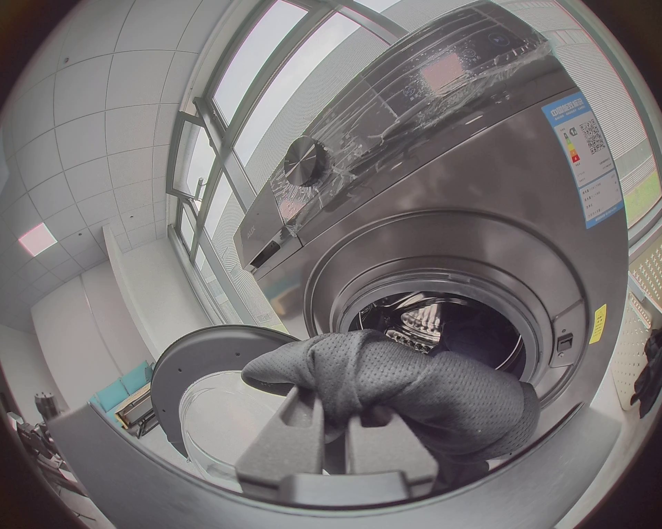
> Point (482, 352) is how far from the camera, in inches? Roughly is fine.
11 inches.
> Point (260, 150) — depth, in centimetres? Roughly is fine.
120 centimetres.
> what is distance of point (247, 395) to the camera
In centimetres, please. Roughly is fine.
26 centimetres.
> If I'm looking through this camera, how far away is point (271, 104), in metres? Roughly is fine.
0.97 metres.
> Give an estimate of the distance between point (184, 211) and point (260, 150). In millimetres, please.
2402 millimetres.
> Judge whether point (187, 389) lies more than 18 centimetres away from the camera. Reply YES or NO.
YES.
